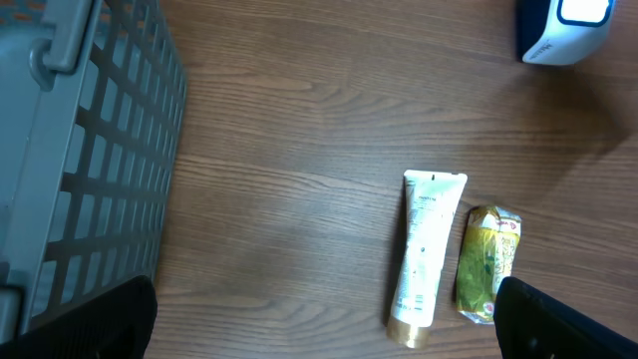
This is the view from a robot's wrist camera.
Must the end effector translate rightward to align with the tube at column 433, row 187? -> yes
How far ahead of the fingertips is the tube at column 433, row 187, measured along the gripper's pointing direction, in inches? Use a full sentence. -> Looking down the gripper's axis, the fingertips are behind the tube at column 433, row 187 by 11.2in.
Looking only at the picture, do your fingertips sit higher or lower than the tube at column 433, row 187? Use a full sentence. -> The fingertips are lower in the picture.
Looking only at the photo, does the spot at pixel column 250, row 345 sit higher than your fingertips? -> No.
